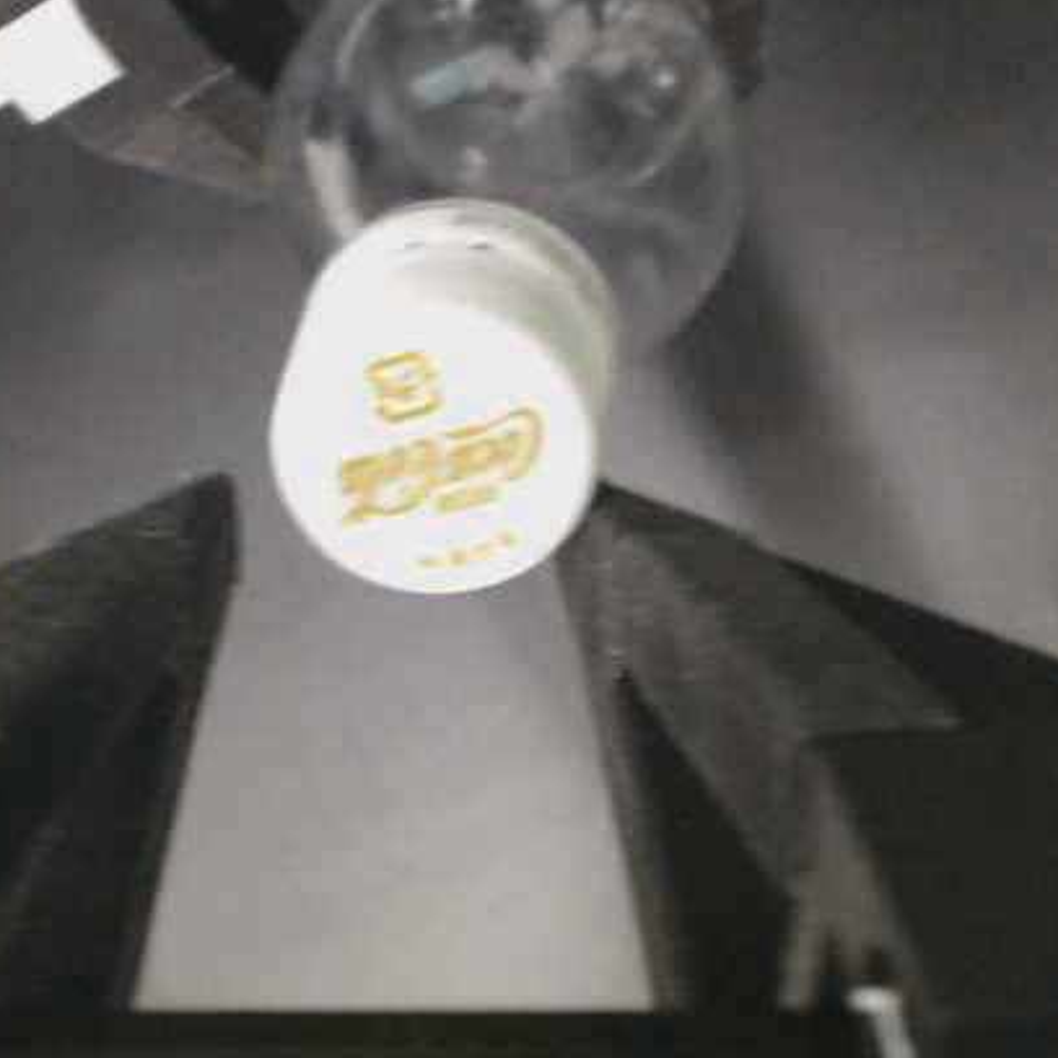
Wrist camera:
What's the z-distance of the white bottle cap located at (442, 439) from the camera?
Answer:
15.4 centimetres
I'm about to grab the white bottle cap located at (442, 439). How wide is it?
Answer:
3.0 centimetres
